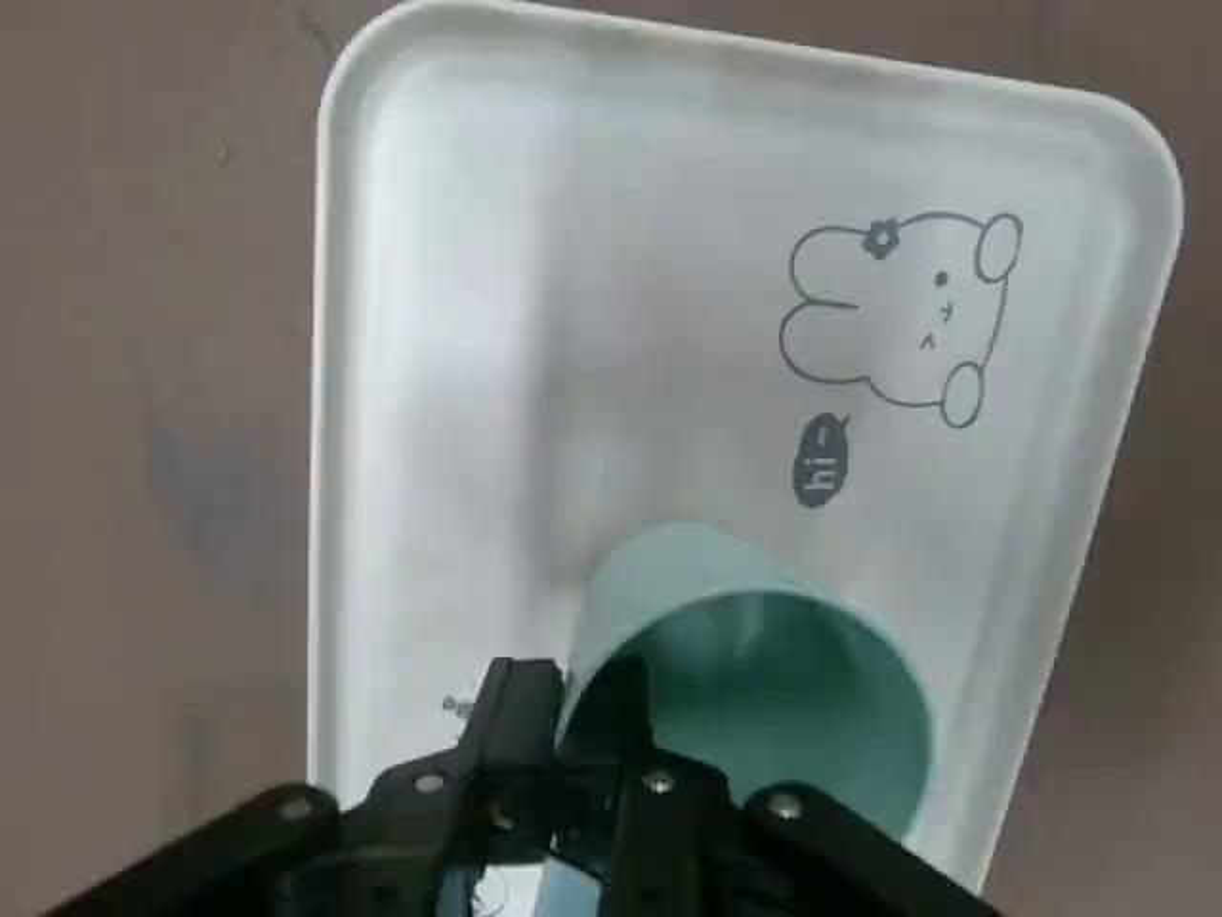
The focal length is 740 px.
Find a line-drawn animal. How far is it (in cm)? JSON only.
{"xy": [898, 316], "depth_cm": 20.5}
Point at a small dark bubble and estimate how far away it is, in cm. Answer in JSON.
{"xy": [821, 461], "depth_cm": 21.5}
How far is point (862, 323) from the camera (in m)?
0.20
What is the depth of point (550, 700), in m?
0.13
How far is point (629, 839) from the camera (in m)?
0.09
